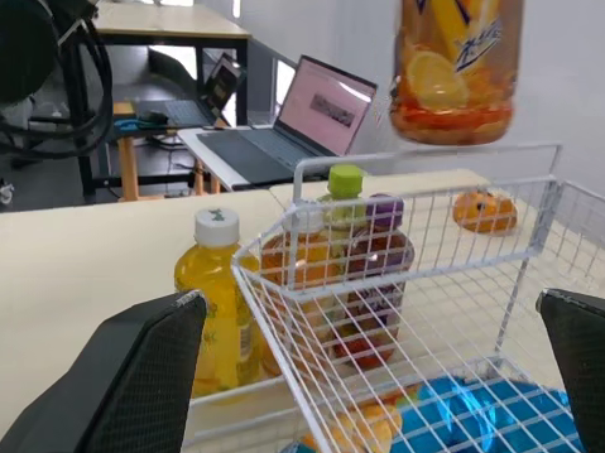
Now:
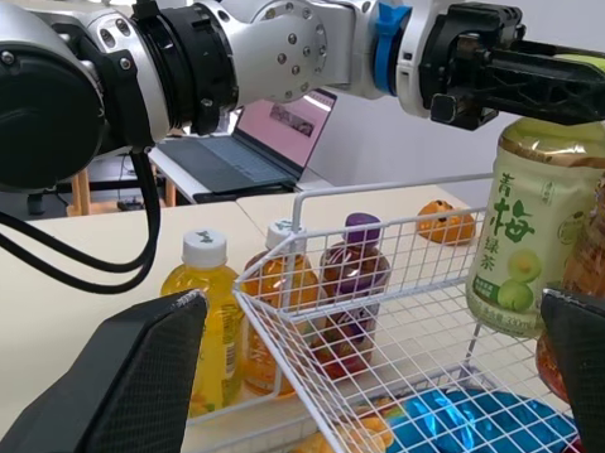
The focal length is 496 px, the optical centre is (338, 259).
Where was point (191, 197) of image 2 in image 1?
[230, 188]
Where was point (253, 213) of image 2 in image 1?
[285, 201]
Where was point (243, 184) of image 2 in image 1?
[282, 175]
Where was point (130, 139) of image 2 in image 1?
moved
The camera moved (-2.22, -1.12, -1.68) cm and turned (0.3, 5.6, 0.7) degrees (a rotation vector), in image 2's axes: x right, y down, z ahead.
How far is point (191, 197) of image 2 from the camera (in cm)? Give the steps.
In image 1: (230, 188)
Lens distortion: small
With the camera's turn undone = (230, 188) rotated by (-0.3, -5.6, -0.7) degrees = (177, 190)
Shift in x = 177 - 191 = -14 px
Pixels from centre = 177 - 338 = -161 px
Depth = (focal length * move right - pixels from centre * move ahead) / shift = (496 * (-2.22) - (-161) * (-1.68)) / (-14) = (-1101.12 - 270.48) / (-14) = -1371.6 / (-14) = 98.0 cm
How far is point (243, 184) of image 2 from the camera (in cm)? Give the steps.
In image 1: (282, 175)
Lens distortion: small
With the camera's turn undone = (282, 175) rotated by (-0.3, -5.6, -0.7) degrees = (231, 177)
Shift in x = 231 - 243 = -12 px
Pixels from centre = 231 - 338 = -107 px
Depth = (focal length * move right - pixels from centre * move ahead) / shift = (496 * (-2.22) - (-107) * (-1.68)) / (-12) = (-1101.12 - 179.76) / (-12) = -1280.88 / (-12) = 106.7 cm
